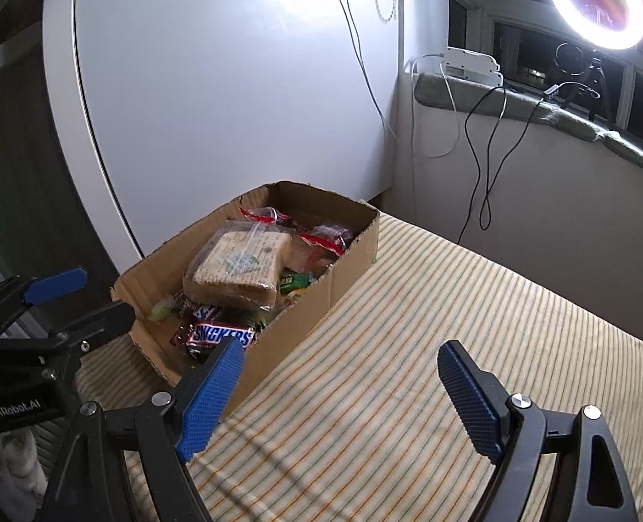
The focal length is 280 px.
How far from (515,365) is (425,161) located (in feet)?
1.82

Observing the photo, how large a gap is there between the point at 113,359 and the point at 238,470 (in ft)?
0.60

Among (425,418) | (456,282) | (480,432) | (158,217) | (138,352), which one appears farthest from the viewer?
(158,217)

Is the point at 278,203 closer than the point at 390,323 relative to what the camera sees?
No

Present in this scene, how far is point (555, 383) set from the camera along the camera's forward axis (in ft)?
0.59

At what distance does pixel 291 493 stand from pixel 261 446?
43 mm

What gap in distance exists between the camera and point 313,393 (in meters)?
0.21

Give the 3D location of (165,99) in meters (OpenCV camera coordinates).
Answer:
(-0.188, -0.191, 0.258)

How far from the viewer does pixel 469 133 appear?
51.0cm

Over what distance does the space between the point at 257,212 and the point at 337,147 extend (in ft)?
0.91

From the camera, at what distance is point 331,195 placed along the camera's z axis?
0.33 meters

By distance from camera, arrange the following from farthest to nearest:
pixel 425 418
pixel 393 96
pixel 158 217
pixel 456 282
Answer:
pixel 393 96
pixel 158 217
pixel 456 282
pixel 425 418

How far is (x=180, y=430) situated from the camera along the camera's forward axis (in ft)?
0.20

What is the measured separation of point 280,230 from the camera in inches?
12.19

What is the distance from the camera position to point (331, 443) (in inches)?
6.99

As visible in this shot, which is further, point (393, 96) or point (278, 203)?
point (393, 96)

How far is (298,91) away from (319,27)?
0.418ft

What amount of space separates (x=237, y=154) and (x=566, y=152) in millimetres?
600

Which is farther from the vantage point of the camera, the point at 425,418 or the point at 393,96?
the point at 393,96

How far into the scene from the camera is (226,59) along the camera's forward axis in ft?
0.94

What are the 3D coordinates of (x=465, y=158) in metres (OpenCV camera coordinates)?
(0.324, -0.236, 0.552)

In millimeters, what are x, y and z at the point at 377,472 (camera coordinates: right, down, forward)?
(37, 151, 157)

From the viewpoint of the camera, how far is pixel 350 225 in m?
0.33
